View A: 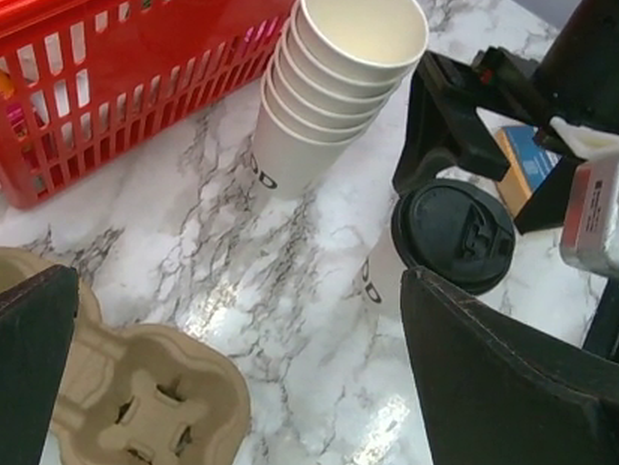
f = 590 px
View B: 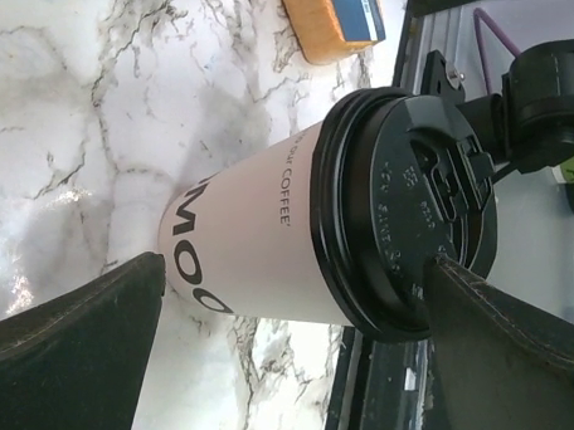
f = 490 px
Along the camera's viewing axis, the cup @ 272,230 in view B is 164 mm out.
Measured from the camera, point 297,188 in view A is 503 mm away.
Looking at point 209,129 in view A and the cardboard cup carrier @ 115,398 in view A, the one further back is point 209,129 in view A.
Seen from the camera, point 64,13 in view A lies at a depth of 268 mm.
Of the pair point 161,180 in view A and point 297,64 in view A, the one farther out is point 161,180 in view A.
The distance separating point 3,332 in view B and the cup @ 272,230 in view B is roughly 88 mm.
